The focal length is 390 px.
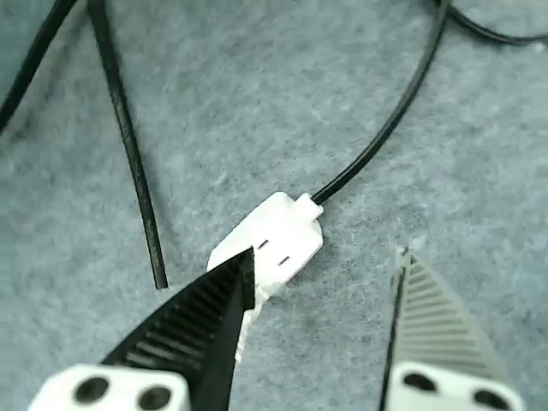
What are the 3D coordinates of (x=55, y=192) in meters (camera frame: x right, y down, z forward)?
(-0.103, -0.006, 0.182)

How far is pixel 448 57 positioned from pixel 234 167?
0.099 meters

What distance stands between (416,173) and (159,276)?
0.411ft

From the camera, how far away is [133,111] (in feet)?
0.552

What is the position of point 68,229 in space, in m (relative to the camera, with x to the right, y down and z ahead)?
(-0.100, 0.012, 0.189)

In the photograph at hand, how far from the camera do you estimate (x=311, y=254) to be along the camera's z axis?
0.163m

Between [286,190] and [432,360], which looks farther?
[286,190]

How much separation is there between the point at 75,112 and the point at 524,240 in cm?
21.1

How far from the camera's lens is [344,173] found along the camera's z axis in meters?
0.172

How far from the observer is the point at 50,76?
0.541ft

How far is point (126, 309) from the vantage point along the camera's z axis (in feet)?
0.665

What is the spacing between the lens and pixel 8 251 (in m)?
0.194

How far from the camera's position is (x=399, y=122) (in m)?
0.165

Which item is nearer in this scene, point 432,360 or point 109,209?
point 432,360

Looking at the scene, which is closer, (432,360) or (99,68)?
(432,360)

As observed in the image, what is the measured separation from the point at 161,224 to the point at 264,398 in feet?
0.376

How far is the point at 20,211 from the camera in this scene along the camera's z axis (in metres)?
0.187
